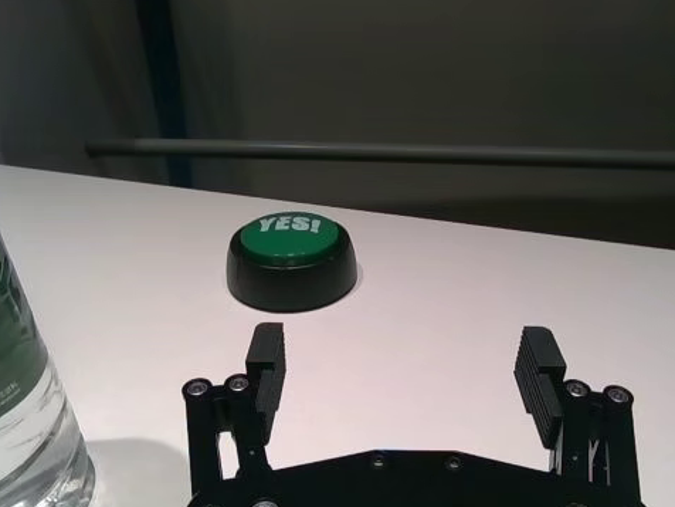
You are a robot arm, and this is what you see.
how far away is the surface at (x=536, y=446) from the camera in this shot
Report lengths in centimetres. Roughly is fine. around 25 cm
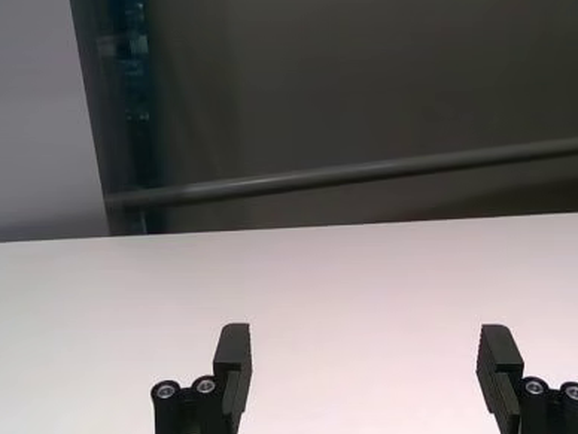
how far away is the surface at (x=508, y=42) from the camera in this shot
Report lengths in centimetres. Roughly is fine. around 82 cm
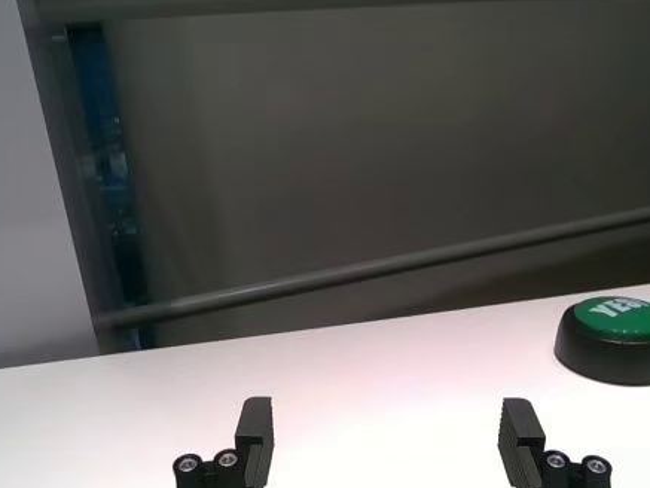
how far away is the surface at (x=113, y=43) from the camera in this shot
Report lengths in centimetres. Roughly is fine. around 75 cm
